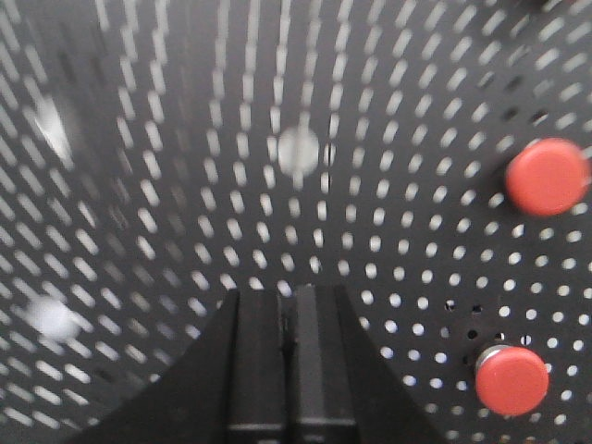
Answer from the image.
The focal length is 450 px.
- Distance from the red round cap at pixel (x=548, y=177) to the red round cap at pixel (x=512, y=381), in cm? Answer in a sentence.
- The Euclidean distance from the red round cap at pixel (x=512, y=381) to the red round cap at pixel (x=548, y=177) measures 11.1 cm.
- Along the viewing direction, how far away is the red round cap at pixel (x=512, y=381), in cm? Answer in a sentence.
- The red round cap at pixel (x=512, y=381) is at a depth of 24.7 cm.
